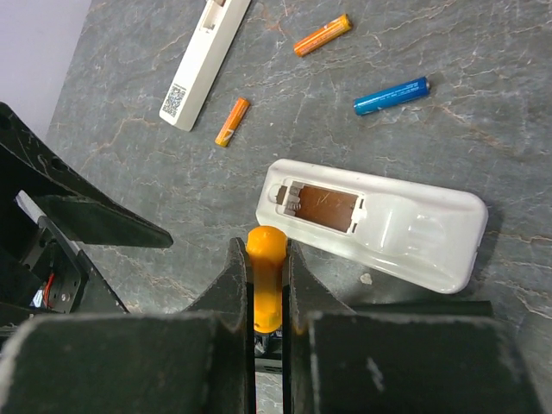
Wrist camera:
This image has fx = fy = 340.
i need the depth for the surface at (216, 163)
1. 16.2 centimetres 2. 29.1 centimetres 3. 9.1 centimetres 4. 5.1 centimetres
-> 2. 29.1 centimetres
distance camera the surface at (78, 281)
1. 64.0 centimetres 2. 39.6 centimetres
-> 2. 39.6 centimetres
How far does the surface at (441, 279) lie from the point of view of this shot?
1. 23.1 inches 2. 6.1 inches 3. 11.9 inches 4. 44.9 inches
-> 2. 6.1 inches
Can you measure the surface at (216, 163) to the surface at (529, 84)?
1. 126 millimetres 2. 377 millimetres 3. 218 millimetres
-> 3. 218 millimetres
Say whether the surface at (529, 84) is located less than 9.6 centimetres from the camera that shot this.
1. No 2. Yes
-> 1. No
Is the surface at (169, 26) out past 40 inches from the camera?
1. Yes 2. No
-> 2. No
